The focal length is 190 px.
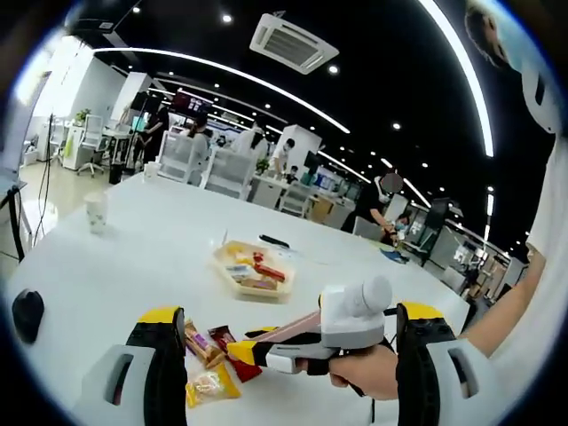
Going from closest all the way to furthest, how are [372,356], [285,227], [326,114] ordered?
[372,356], [285,227], [326,114]

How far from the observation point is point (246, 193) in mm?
2102

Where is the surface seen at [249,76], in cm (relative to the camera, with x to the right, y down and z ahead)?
(-74.3, -283.4, 288.2)

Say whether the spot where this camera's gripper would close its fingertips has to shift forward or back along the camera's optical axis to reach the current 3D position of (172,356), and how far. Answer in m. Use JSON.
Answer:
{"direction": "back", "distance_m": 0.070}

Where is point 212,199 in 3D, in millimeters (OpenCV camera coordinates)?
(-375, -104, 888)

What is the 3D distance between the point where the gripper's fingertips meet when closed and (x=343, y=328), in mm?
80

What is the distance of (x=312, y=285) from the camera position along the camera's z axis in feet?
1.70

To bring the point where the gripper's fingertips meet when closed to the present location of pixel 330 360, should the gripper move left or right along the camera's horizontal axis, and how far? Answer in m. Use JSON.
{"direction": "right", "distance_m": 0.046}

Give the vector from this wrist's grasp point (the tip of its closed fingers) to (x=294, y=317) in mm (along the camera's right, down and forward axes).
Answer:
(17, 155, 236)

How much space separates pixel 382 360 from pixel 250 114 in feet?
21.30

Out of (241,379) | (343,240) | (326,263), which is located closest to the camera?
(241,379)

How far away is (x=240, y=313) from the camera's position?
1.023 feet

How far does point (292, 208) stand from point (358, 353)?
3180 millimetres

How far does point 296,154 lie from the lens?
5453 mm

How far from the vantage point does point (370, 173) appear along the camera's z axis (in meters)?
5.14

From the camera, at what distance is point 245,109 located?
522.0cm

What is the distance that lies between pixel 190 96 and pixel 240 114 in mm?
3898

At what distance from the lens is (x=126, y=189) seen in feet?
1.75

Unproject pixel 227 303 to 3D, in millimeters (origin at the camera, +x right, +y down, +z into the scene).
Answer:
(-114, 159, 323)

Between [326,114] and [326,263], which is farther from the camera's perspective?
[326,114]

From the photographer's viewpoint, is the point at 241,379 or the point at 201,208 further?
the point at 201,208

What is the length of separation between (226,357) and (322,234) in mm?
963

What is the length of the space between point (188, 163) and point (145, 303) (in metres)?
1.90

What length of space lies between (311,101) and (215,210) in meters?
3.91

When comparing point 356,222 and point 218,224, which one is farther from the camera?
point 356,222

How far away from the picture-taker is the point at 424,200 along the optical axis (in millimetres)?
4838

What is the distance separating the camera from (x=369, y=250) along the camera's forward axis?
48.11 inches
